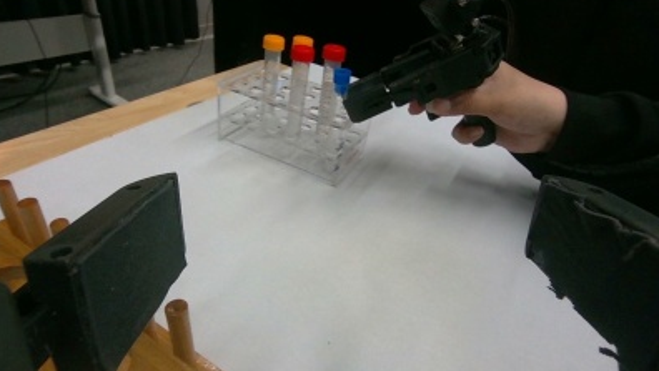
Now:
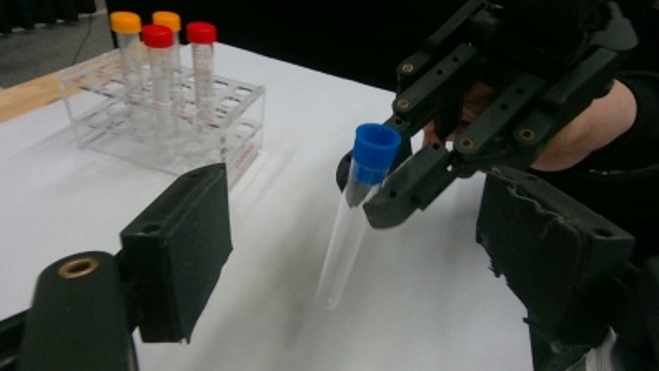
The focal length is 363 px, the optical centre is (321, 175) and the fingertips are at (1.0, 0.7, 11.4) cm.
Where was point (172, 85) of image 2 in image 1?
[303, 93]
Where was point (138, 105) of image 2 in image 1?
[277, 107]
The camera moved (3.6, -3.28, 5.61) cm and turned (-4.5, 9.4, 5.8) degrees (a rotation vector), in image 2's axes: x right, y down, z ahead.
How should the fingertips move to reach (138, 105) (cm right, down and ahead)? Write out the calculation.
In image 1: (277, 107)
Lens distortion: small
With the camera's turn undone = (277, 107) rotated by (4.5, -9.4, -5.8) degrees = (205, 82)
Disparity in x = 205 - 138 = 67 px
Pixels from centre = 205 - 321 = -116 px
Depth = (focal length * move right - pixels from centre * move ahead) / disparity = (363 * 3.6 - (-116) * 5.61) / 67 = (1306.8 - (-650.76)) / 67 = 1957.56 / 67 = 29.2 cm
Right of the camera = (x - centre x) * depth / focal length = (138 - 321) * 29.2 / 363 = -14.7 cm
Down from the camera = (y - centre y) * depth / focal length = (105 - 175) * 29.2 / 363 = -5.6 cm
Offset = (right, down, depth) - fingertips = (-14.7, -5.6, 29.2) - (1.0, 0.7, 11.4) = (-15.7, -6.3, 17.8) cm
If I closed now, would that point be between the fingertips? no
